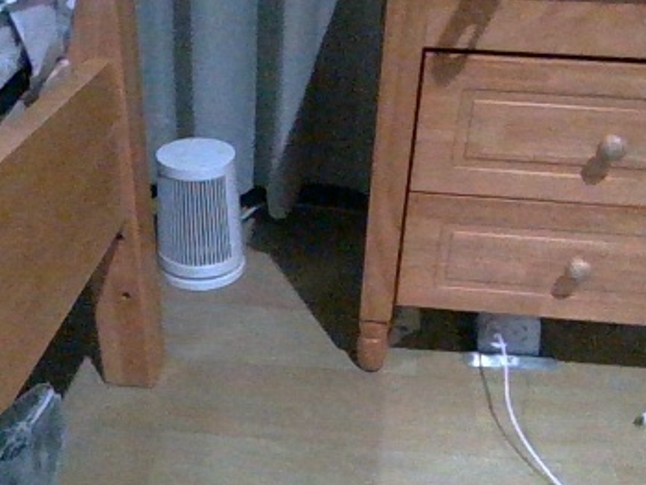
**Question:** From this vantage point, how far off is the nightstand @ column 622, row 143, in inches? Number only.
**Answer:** 28.5

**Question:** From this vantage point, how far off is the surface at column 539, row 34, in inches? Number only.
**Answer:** 27.1

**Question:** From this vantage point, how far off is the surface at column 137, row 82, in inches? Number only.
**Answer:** 27.7

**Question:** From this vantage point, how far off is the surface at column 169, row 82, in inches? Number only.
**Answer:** 42.7

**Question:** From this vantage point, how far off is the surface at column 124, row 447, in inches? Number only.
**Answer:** 31.0

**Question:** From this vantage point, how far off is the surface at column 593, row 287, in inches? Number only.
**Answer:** 32.1

